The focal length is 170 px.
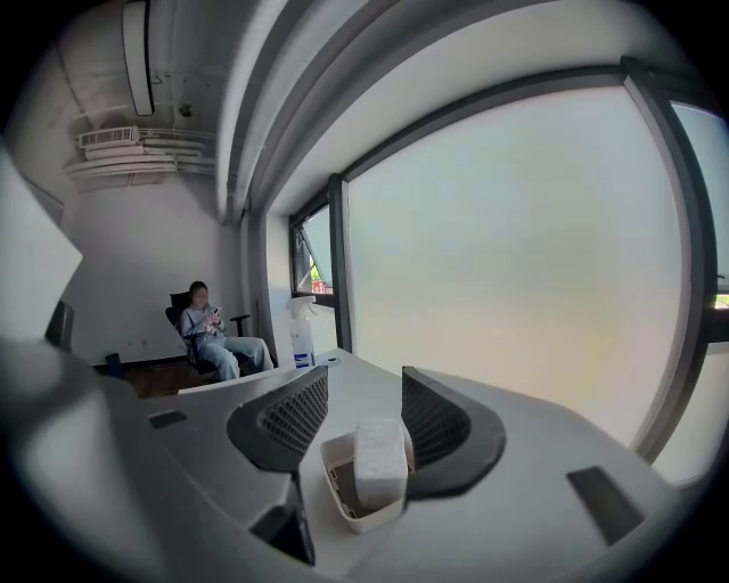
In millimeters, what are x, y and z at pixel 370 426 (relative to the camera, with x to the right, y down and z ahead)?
(4, 180, 186)

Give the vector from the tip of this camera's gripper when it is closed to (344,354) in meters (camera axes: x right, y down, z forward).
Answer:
(-0.080, 0.203, 0.513)

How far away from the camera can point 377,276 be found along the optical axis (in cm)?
96.0

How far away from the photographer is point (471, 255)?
590 millimetres

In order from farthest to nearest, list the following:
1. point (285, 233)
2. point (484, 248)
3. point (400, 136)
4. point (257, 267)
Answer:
1. point (257, 267)
2. point (285, 233)
3. point (400, 136)
4. point (484, 248)

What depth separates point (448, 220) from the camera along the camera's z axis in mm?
639

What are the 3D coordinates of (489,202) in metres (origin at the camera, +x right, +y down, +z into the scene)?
(0.439, -0.306, 0.512)

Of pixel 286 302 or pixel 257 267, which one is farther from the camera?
pixel 257 267

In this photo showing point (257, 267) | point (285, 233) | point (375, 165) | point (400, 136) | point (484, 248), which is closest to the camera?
point (484, 248)

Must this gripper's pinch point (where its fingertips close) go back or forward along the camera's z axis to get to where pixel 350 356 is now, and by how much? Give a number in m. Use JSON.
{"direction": "forward", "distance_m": 0.496}

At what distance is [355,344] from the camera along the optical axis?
45.86 inches

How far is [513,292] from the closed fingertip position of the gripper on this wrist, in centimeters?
63.6

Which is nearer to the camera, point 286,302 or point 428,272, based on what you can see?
point 428,272

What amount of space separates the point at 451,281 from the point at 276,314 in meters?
1.684

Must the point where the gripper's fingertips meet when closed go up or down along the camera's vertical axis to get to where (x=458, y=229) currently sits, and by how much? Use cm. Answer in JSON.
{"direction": "up", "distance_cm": 27.8}

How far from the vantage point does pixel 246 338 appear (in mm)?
1311

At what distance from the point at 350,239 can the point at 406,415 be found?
1.088 m

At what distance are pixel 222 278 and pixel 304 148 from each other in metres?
2.160

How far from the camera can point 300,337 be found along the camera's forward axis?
0.440 metres

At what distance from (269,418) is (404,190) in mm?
915

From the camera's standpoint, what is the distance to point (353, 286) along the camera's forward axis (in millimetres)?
1124

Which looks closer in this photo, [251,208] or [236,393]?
[236,393]

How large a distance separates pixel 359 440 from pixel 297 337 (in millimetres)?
332

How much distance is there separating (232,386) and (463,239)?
3.058 ft

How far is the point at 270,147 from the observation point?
37.07 inches

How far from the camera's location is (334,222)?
3.486ft

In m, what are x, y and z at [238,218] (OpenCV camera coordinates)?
(-1.684, -0.896, 1.856)
